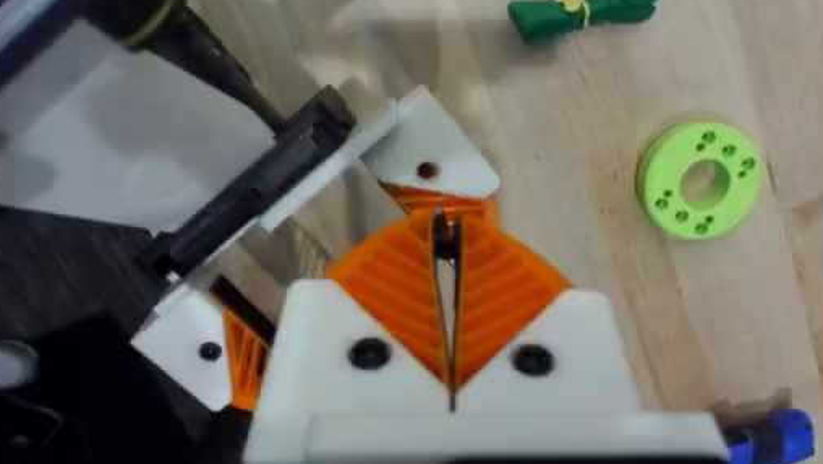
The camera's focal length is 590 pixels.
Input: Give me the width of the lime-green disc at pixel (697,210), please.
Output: Approximately 8.7 centimeters
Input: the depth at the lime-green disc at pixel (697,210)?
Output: Approximately 43.6 centimeters
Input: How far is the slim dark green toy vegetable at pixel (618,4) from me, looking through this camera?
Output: Approximately 39.1 centimeters
